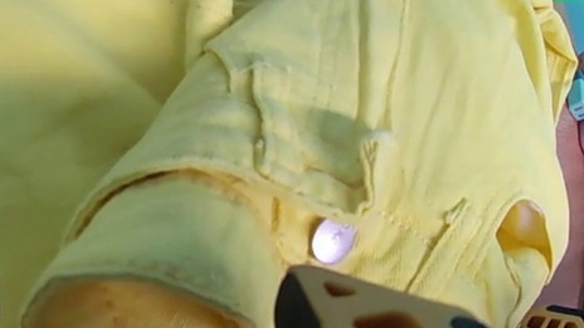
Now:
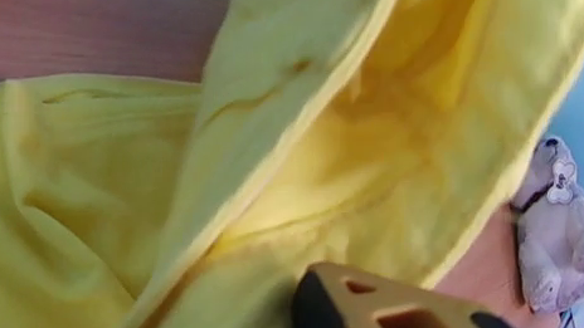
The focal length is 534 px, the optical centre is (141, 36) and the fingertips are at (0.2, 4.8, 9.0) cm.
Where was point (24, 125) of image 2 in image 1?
[208, 16]
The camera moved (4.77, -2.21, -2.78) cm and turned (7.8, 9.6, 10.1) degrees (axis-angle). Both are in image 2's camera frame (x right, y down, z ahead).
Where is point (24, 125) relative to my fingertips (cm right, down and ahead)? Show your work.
Same point in image 1: (208, 16)
Lens distortion: small
With the camera's turn undone = (208, 16) rotated by (-7.8, -9.6, -10.1) degrees = (120, 85)
Parallax in x = 120 - 24 = 96 px
Pixels from centre = 120 - 141 = -21 px
Depth = (focal length · move right - pixels from centre · move ahead) / parallax = (534 · 4.77 - (-21) · (-2.78)) / 96 = (2547.18 - 58.38) / 96 = 2488.8 / 96 = 25.9 cm
Right of the camera ≈ -5.9 cm
Down from the camera ≈ 4.4 cm
Offset = (right, down, depth) - fingertips = (-5.9, 4.4, 25.9) - (0.2, 4.8, 9.0) = (-6.1, -0.4, 16.9) cm
Between the fingers? no
